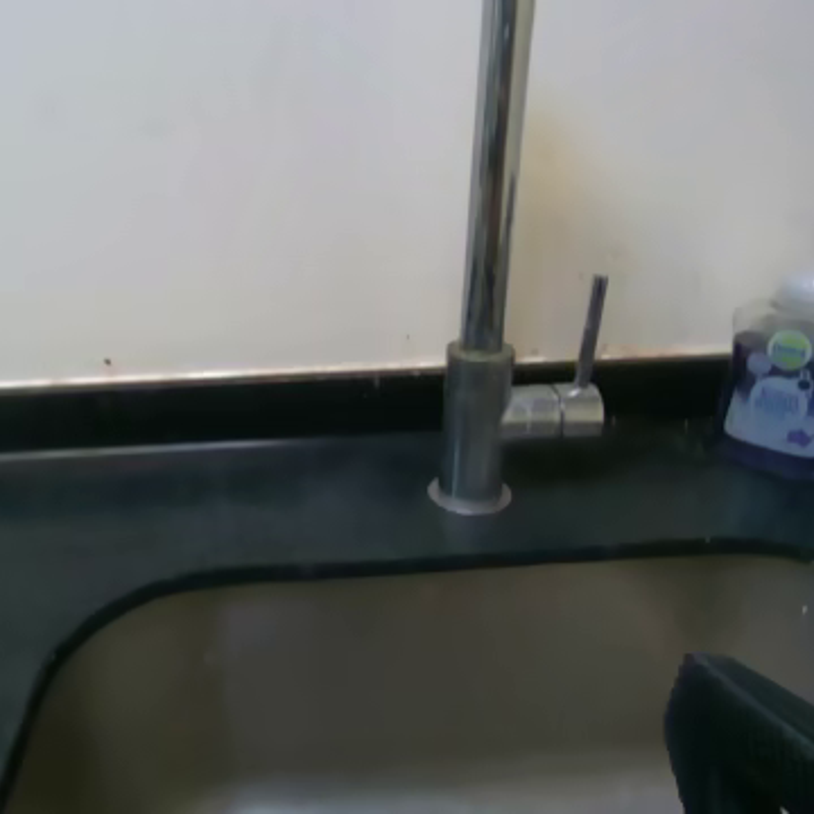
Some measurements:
### In the camera view, is neither 'the gripper is left of the faucet near x=494, y=252' nor 'the faucet near x=494, y=252 is right of the gripper' false? Answer in JSON.
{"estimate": "yes"}

### Is it true or false that the soap bottle near x=799, y=374 lies on the side of the faucet near x=494, y=252 opposite the left? Answer in JSON.
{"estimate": "true"}

